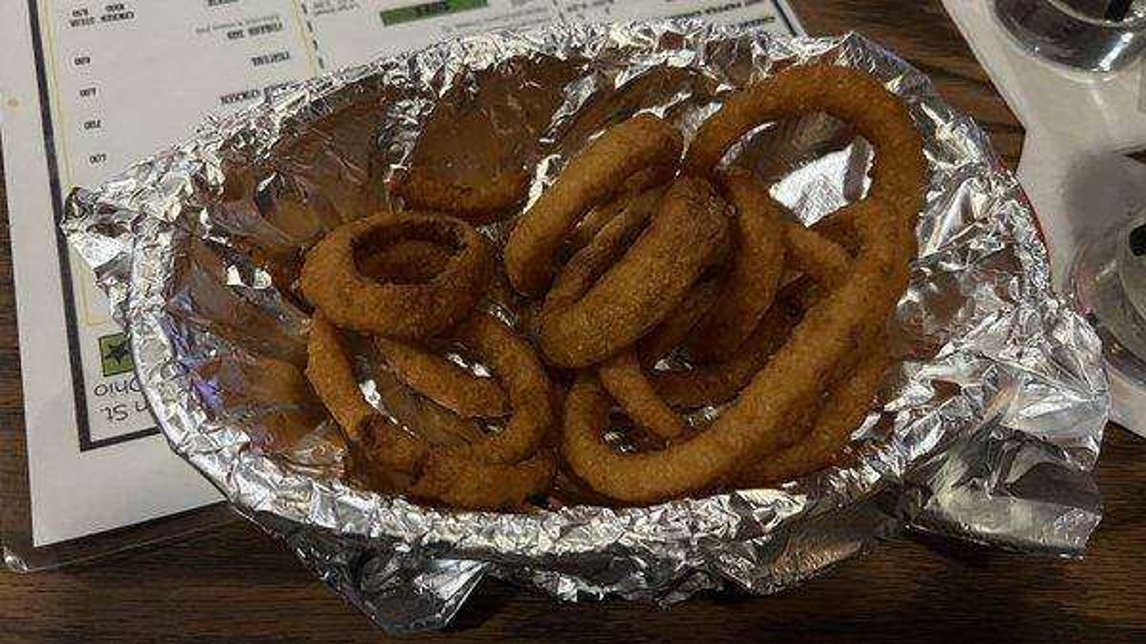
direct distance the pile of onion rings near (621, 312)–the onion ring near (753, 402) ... 0.04 m
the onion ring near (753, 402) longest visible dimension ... 0.09 m
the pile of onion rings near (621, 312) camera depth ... 0.41 m
